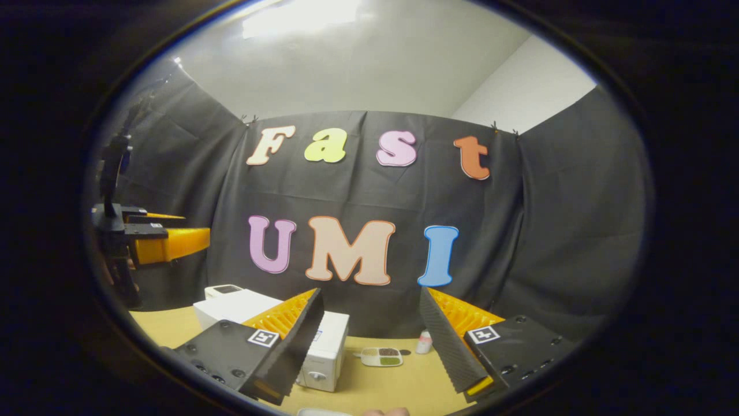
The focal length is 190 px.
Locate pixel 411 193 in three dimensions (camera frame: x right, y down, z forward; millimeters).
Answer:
(186, -96, 821)

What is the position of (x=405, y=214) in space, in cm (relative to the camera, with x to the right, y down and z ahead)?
(15.5, 1.4, 80.5)

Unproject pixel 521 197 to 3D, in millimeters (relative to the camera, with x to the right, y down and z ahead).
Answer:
(807, -85, 744)

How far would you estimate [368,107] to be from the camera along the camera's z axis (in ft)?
5.81

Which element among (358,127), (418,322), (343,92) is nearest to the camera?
(418,322)

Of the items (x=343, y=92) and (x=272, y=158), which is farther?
(x=343, y=92)

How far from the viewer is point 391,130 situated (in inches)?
34.98

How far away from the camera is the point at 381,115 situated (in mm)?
911

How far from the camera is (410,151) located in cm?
85.6

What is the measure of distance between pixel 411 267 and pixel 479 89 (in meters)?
1.78

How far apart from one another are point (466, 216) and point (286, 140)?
3.406 feet

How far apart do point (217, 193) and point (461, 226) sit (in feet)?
4.35

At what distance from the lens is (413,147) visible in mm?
859

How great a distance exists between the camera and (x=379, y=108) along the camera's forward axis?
1783mm

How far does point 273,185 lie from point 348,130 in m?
0.51

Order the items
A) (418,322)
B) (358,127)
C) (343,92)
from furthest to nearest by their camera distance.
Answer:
(343,92) > (358,127) > (418,322)

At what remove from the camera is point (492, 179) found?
806 mm

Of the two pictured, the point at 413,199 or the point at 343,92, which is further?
the point at 343,92

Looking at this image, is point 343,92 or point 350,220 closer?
point 350,220

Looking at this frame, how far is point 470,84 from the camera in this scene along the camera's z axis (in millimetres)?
1099

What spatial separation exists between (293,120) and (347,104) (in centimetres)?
112.6

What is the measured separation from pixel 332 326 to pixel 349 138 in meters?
0.93

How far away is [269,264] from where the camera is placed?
76.8cm
